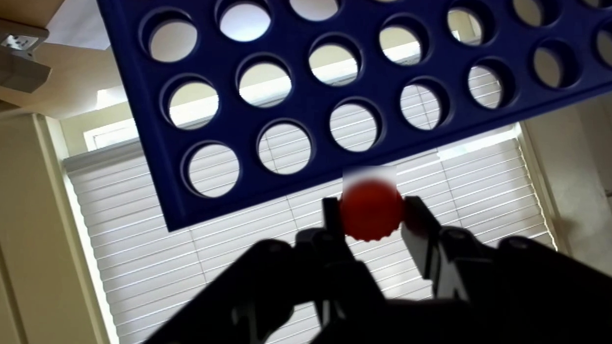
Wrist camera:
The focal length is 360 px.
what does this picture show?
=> a dark gripper with something red at its tips is near a blue board full of round holes, with a window behind.
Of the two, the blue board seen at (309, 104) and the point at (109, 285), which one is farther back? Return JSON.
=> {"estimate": "point at (109, 285)"}
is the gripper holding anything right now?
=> it looks like it's holding a round red piece between its fingertips.
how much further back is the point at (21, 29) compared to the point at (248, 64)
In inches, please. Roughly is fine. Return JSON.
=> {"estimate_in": 8}
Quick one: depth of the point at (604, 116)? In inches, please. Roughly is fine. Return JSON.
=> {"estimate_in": 29}
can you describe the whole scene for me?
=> a blue panel with rows of round holes stretches across the top of the view, and a black gripper reaches up from below with a red piece at its tips. behind them is a bright window covered by white horizontal blinds, and the whole view is tilted.
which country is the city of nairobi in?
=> nairobi is in kenya.
